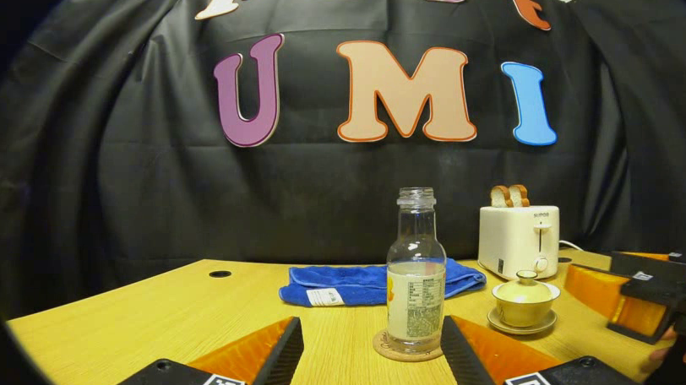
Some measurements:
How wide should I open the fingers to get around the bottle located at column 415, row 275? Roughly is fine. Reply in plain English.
About 6 centimetres across.
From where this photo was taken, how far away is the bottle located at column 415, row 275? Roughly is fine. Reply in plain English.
24 centimetres or so.
